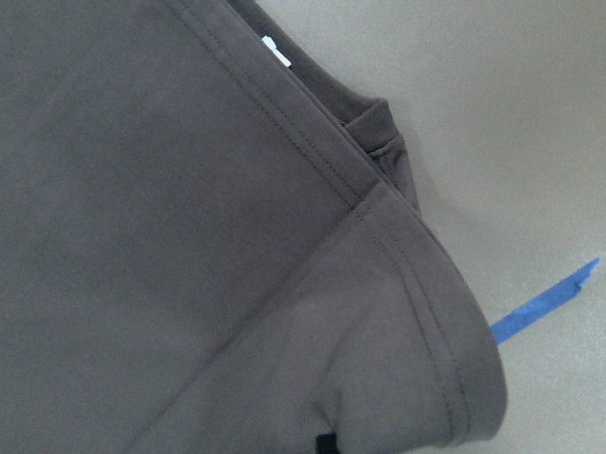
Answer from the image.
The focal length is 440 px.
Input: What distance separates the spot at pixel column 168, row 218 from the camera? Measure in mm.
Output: 227 millimetres
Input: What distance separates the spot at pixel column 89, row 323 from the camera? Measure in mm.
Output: 234 millimetres
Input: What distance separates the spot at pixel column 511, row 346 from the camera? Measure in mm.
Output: 215 millimetres
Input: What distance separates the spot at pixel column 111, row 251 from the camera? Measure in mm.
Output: 232 millimetres
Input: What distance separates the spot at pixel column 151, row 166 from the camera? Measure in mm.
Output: 226 millimetres
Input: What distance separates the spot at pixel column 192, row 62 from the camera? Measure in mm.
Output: 217 millimetres
